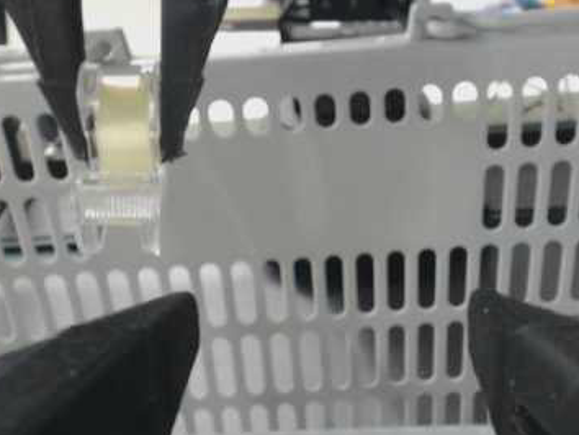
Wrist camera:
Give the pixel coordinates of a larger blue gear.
no larger blue gear in this image
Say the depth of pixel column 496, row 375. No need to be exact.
136 mm
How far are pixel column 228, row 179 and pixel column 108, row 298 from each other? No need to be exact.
78 mm
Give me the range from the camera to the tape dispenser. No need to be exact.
272 mm
